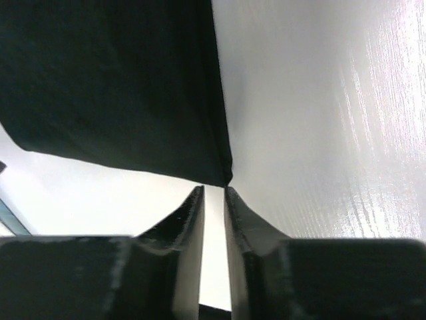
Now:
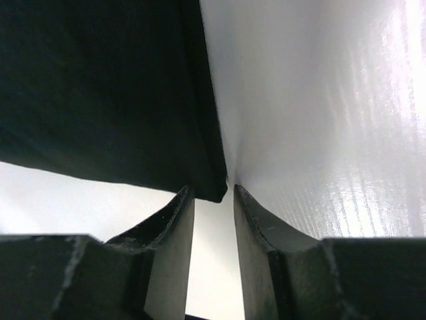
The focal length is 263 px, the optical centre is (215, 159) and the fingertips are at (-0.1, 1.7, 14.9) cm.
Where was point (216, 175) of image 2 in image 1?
[223, 164]
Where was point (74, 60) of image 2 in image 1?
[113, 65]
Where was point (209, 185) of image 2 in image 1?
[217, 173]
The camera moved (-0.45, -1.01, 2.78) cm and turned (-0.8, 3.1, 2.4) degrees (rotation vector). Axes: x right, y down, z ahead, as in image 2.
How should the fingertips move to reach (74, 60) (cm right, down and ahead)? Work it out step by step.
Match in image 1: (113, 65)
Lens distortion: small, but the point shifts too little to triangulate reliably
Depth by eye ≈ 14.1 cm
Right of the camera = (x - centre x) * depth / focal length = (74 - 215) * 14.1 / 263 = -7.6 cm
Down from the camera = (y - centre y) * depth / focal length = (60 - 159) * 14.1 / 263 = -5.3 cm
Offset = (right, down, depth) - fingertips = (-7.6, -5.3, 14.1) - (-0.1, 1.7, 14.9) = (-7.5, -7.0, -0.8) cm
Between the fingers? no
